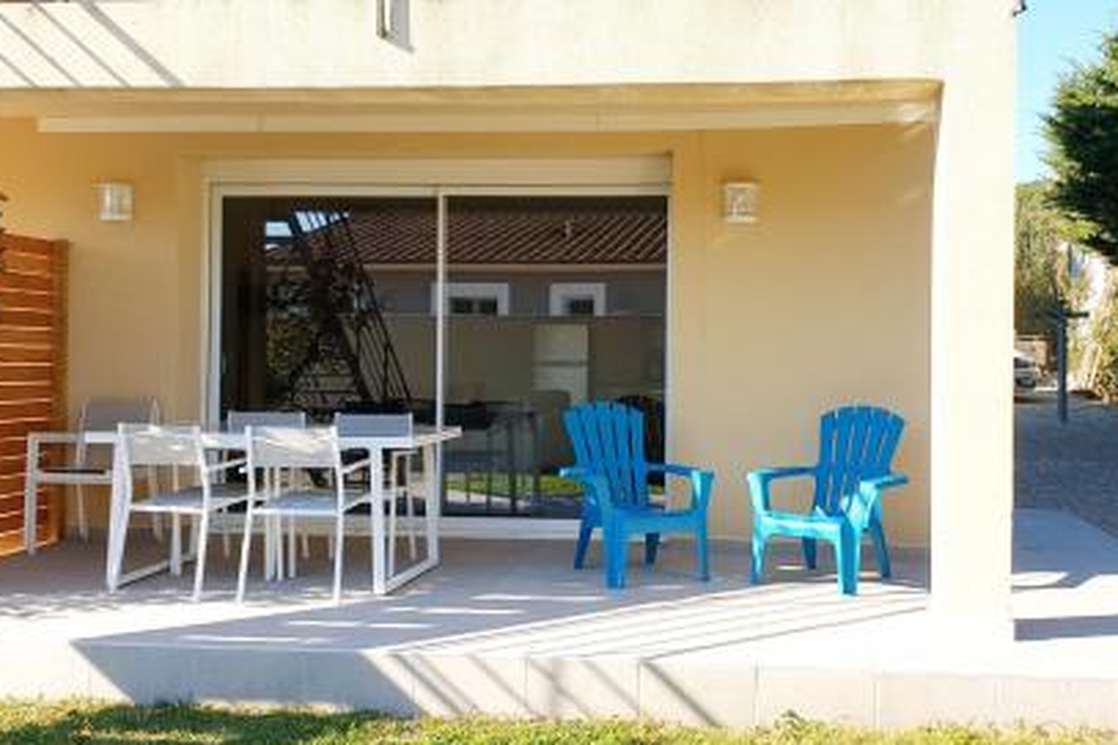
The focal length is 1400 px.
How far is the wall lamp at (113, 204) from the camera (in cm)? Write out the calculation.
Edges: (115, 182), (115, 222)
Actual span ≈ 25.4 cm
Span in the image = 222 - 182 = 40 px
Distance from the camera = focal length * actual span / span in the image = 1400 * 25.4 / 40 = 889.0 cm
